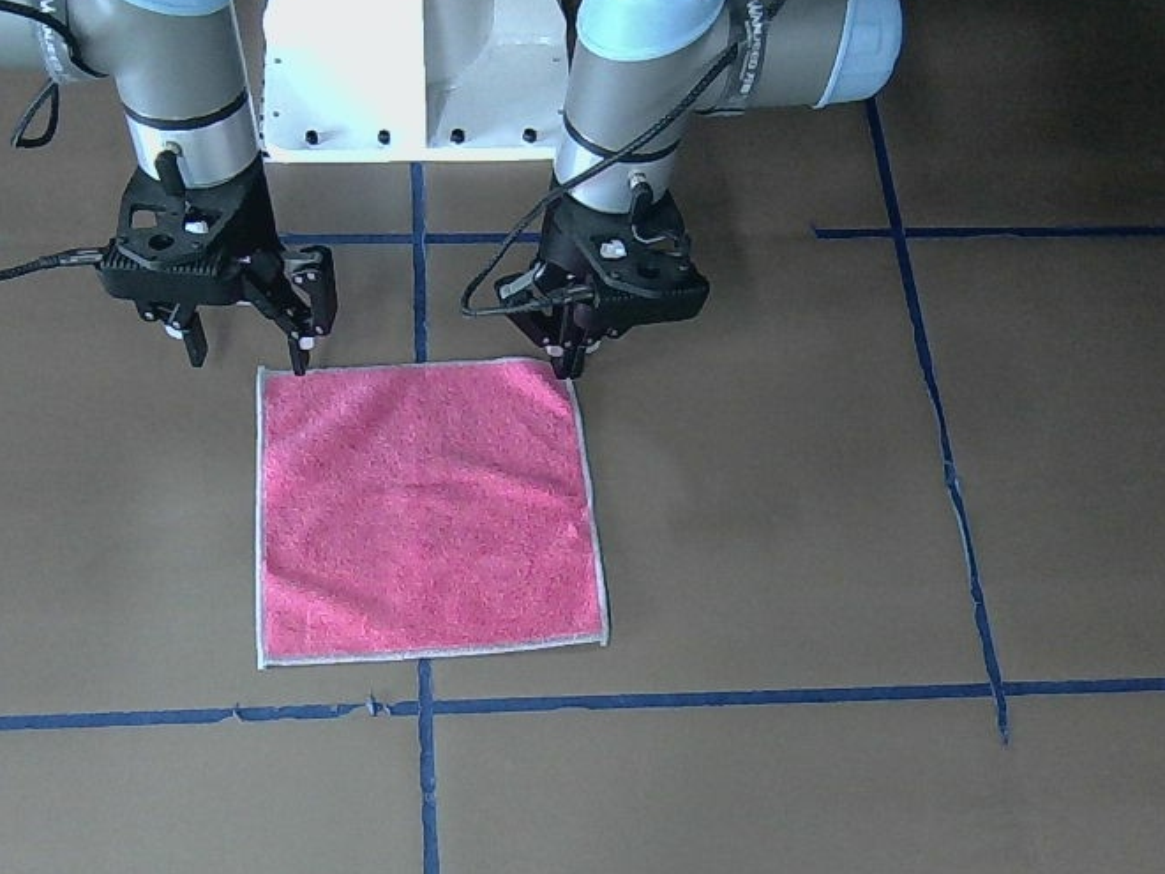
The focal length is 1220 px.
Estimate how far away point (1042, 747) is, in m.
0.842
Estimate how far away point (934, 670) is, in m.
0.858
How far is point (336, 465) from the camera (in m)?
0.904
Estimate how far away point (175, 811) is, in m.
0.800
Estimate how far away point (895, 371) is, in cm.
96.4
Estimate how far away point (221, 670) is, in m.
0.843
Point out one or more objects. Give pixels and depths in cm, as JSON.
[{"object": "pink towel with grey edge", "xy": [433, 509], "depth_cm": 89.0}]
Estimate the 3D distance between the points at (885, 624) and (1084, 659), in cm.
14.4
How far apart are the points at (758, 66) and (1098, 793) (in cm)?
52.8
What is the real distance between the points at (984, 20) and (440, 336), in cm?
61.2
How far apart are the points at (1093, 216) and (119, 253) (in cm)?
79.8
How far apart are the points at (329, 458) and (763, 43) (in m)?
0.411
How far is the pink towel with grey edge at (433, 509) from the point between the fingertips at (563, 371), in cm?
15.5
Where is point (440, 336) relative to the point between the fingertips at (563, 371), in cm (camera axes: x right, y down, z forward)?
-9.7, -3.1, 1.8
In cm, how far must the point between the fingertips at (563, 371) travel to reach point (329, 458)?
19.3
